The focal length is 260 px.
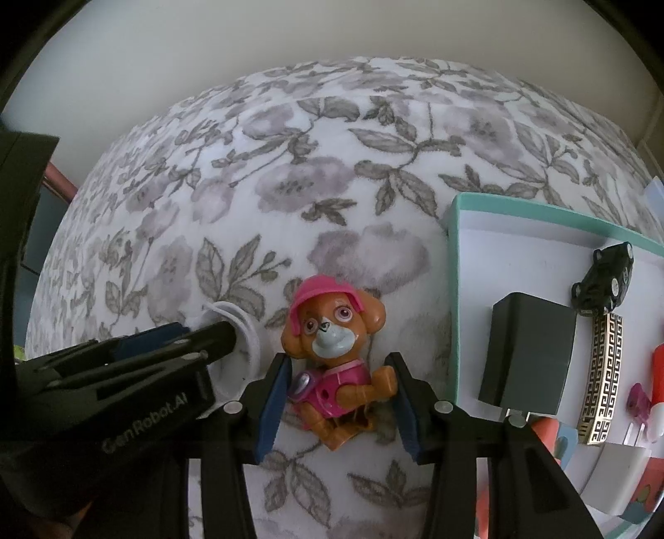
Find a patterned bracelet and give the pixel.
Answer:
(602, 377)

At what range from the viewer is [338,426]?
0.354 ft

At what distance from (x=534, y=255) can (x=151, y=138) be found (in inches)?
22.38

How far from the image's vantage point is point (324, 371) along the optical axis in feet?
0.358

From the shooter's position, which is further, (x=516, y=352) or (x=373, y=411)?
(x=373, y=411)

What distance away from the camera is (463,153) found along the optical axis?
16.0 cm

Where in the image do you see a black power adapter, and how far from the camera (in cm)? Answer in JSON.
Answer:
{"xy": [527, 353], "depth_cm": 8.4}

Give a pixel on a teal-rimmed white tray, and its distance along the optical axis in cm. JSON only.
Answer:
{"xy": [469, 232], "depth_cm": 13.5}

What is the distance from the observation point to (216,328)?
0.433ft

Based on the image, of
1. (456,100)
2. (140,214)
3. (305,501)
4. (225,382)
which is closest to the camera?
(305,501)

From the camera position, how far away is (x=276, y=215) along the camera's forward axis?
17.1cm

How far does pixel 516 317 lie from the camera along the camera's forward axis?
0.293 feet

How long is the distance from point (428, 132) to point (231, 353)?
223 millimetres

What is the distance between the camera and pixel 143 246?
19.8 cm

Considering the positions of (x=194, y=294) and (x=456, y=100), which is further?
(x=456, y=100)

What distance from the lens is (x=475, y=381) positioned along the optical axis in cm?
11.0

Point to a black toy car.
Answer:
(606, 278)

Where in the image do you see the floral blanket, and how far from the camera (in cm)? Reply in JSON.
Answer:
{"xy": [291, 187], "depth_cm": 17.7}

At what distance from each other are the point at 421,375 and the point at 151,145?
500 millimetres

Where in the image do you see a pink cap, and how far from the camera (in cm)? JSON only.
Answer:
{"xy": [322, 290], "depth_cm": 10.8}

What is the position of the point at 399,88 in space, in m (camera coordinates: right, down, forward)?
(0.068, -0.221, 0.205)

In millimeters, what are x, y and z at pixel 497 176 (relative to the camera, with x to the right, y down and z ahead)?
(119, -86, 148)

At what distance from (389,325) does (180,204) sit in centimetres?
21.9
